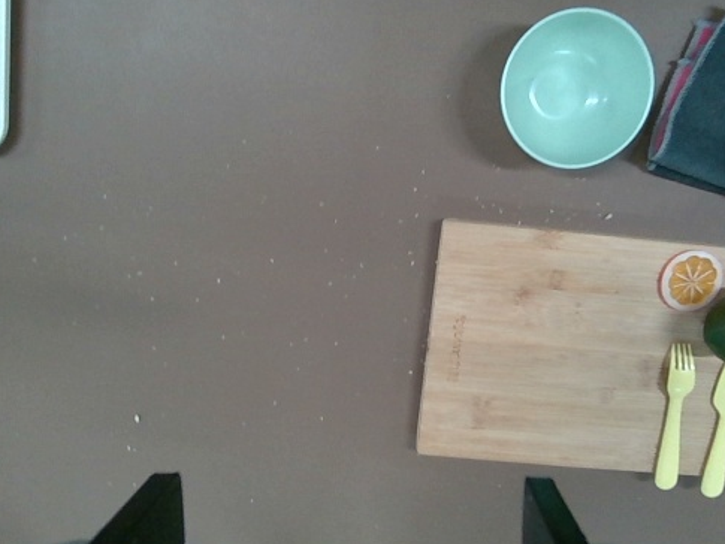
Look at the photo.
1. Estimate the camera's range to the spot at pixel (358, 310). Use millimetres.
Estimated at 555 mm.
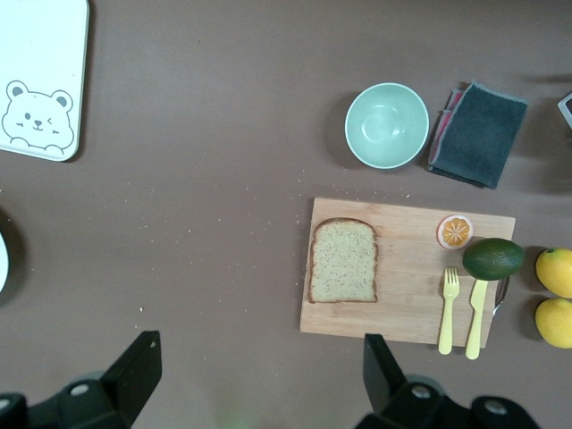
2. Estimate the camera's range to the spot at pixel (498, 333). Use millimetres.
Estimated at 612 mm.
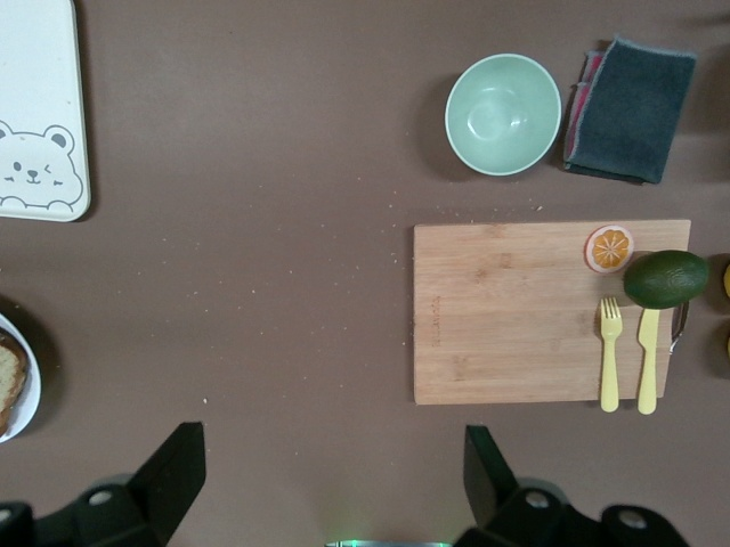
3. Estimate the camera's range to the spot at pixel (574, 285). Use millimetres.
Estimated at 539 mm.
